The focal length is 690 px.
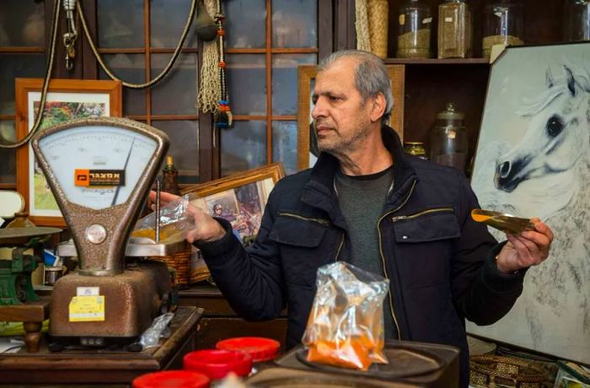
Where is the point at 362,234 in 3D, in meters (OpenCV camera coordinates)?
(0.18, 0.11, 1.89)

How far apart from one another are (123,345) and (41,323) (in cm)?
17

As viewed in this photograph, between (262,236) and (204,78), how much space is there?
45.9 inches

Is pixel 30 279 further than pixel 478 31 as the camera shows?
No

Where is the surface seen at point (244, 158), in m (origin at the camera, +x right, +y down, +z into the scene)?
(-0.23, -0.16, 3.14)

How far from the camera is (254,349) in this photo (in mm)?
1329

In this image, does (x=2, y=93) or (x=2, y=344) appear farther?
(x=2, y=93)

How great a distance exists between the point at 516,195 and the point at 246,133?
3.95 ft

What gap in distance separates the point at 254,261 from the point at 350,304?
0.99m

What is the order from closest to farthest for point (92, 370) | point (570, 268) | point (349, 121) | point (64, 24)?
point (92, 370) → point (349, 121) → point (570, 268) → point (64, 24)

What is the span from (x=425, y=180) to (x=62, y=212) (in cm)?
100

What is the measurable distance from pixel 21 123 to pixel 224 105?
0.89 meters

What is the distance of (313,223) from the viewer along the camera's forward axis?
1.92 meters

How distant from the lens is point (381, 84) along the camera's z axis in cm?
202

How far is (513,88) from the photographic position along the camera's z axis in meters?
2.79

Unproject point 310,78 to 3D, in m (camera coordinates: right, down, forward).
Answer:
(0.07, -0.49, 2.91)

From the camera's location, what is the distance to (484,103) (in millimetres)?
2916

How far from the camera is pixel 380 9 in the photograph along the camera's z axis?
2.92 metres

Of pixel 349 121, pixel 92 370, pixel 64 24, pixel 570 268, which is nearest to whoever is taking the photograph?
pixel 92 370

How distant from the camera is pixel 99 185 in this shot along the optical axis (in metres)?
1.45

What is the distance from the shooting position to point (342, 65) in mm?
1986

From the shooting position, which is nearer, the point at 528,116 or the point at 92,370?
the point at 92,370

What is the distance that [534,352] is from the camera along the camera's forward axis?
2596 millimetres
